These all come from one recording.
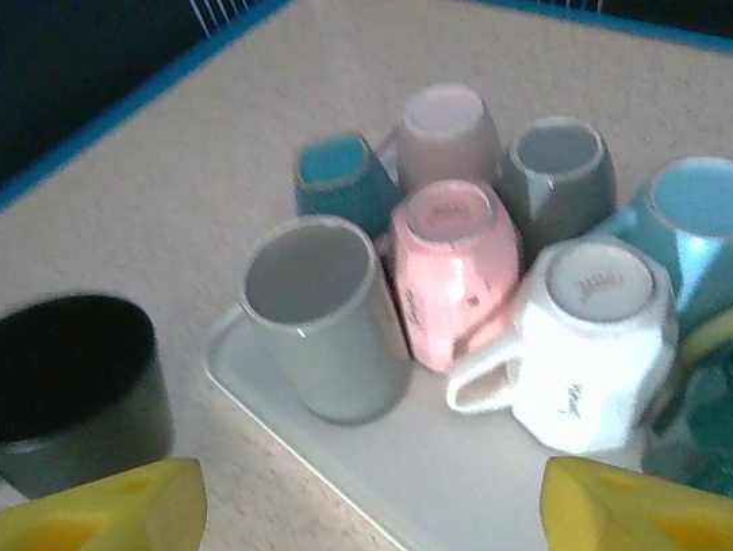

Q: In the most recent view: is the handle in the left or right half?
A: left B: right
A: B
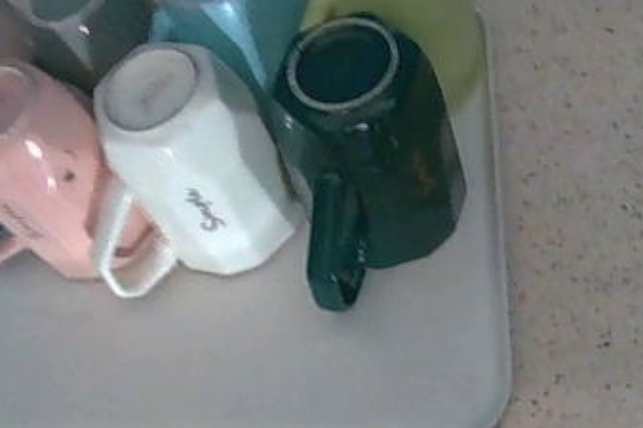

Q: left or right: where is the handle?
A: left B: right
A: A
